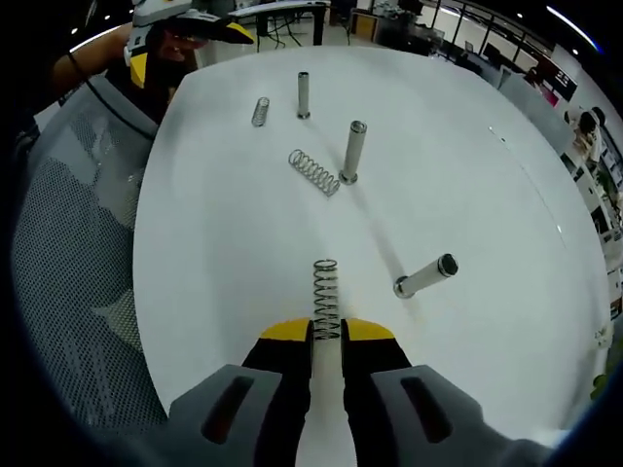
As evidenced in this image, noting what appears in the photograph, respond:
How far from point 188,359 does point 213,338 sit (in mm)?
30

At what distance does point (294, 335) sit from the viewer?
9.0cm

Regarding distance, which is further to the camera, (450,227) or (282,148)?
(282,148)

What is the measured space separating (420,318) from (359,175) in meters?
0.129

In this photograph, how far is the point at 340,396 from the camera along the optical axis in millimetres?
99

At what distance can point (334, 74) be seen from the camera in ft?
0.980

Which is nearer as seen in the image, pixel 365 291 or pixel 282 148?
pixel 365 291

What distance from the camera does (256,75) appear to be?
0.979 ft

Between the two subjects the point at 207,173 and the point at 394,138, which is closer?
the point at 207,173

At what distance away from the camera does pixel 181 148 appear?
197 millimetres

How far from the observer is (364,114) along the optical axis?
0.756 ft

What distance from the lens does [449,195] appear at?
0.576 feet

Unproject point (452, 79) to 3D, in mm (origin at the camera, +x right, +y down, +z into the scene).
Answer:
(404, -463, 401)

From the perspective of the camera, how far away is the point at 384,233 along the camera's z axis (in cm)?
15.3

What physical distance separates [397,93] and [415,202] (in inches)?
9.42

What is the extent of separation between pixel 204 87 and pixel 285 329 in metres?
0.442

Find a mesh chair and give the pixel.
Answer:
(78, 242)

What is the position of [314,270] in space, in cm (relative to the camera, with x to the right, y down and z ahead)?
(-0.3, 2.7, 13.8)
